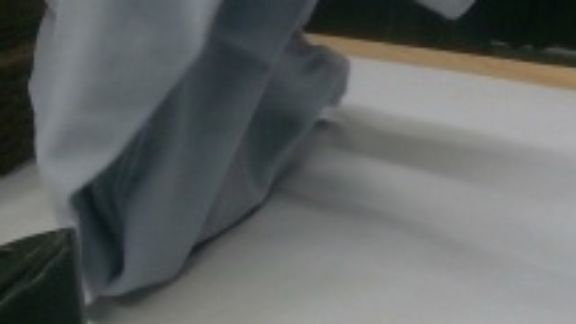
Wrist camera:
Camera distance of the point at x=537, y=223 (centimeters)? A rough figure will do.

Estimated at 31 cm.

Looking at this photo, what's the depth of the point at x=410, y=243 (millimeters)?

It's 306 mm away.

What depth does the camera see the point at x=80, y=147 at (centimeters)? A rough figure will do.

25 cm.

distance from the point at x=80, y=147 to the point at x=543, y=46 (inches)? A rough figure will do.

Estimated: 83 in.

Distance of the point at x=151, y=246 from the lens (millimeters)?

279 mm.

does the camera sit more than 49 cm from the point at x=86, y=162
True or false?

false

